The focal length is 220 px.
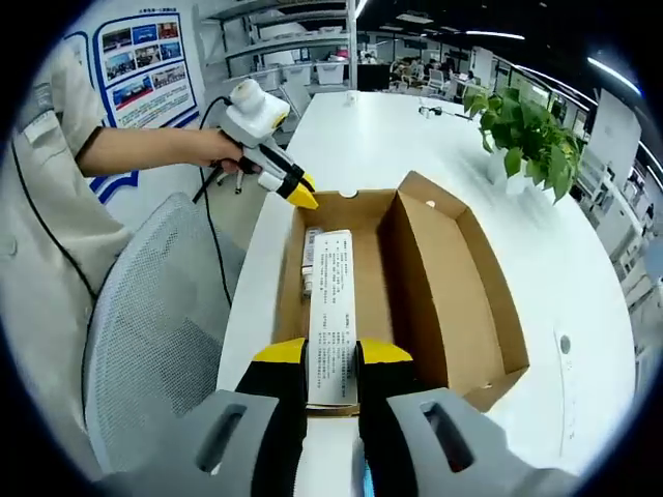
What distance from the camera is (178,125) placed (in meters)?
1.29

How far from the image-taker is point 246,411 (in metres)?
0.05

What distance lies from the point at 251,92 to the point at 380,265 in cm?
30.3

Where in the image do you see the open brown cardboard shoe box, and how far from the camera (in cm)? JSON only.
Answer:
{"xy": [414, 280], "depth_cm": 25.0}

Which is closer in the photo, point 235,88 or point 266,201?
point 235,88

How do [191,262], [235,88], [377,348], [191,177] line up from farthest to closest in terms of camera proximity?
1. [191,177]
2. [191,262]
3. [235,88]
4. [377,348]

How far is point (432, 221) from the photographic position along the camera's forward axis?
0.31 metres

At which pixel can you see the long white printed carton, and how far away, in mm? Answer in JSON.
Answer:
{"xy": [332, 316], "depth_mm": 122}

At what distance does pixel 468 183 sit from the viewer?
484 mm

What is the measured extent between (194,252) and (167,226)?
6.0 centimetres

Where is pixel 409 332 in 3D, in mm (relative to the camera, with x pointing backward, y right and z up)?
(-245, 96, -110)

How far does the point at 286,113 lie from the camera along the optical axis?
0.24 metres

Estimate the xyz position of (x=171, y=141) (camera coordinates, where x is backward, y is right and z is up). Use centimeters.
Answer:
(-20.0, -20.6, 13.3)

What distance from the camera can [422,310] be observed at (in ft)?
0.73

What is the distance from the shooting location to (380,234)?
373mm

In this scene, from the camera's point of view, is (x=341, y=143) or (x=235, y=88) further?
(x=341, y=143)

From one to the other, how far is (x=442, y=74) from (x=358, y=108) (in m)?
5.08

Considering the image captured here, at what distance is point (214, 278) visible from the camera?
314mm

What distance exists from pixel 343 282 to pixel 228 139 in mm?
237

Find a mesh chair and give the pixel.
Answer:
(155, 331)
